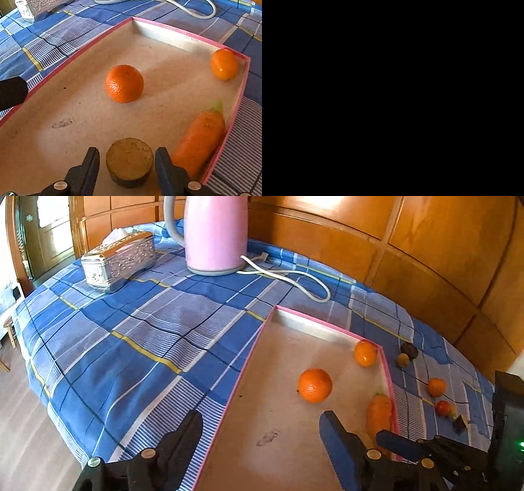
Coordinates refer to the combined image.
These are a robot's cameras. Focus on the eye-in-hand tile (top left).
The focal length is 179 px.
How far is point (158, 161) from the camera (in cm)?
10.4
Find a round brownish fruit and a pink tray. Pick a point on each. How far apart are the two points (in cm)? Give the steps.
Round brownish fruit: pixel (129, 162), depth ≈ 12.5 cm
Pink tray: pixel (232, 112), depth ≈ 13.8 cm
Difference across the image ≈ 9.8 cm
Depth difference = 13.8 - 12.5 = 1.3 cm
Distance = √(difference across the image² + depth difference²) = √(9.8² + 1.3²) = 9.9 cm
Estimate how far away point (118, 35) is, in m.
0.255
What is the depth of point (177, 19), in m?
0.304
